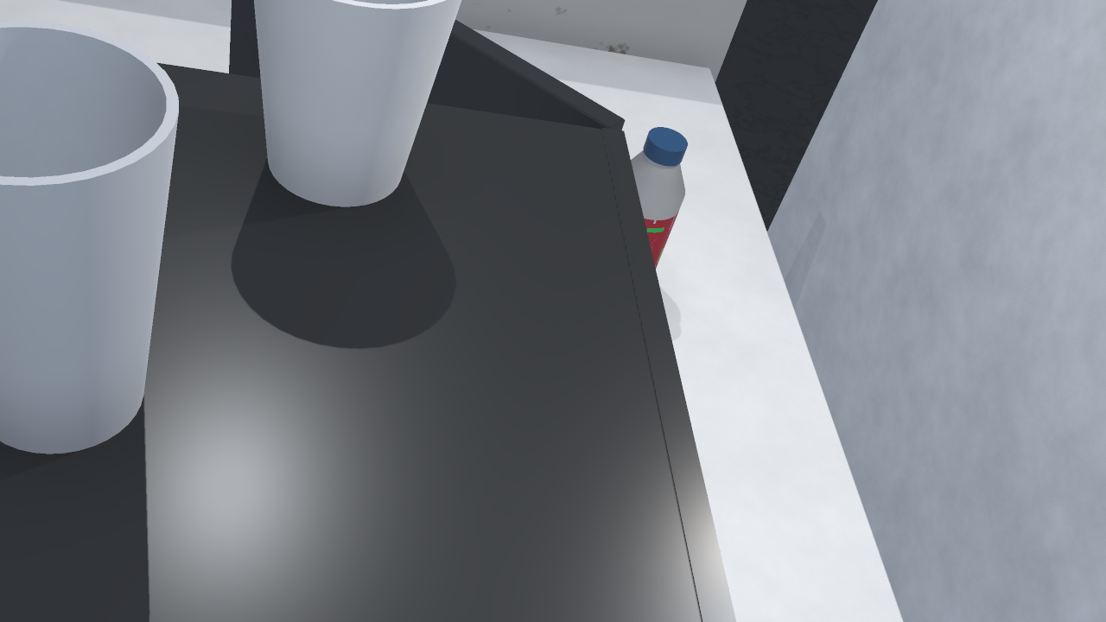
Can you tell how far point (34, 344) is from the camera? 289 millimeters
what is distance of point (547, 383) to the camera 397 millimeters
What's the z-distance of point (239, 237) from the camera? 415 millimeters
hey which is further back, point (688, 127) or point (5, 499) point (688, 127)
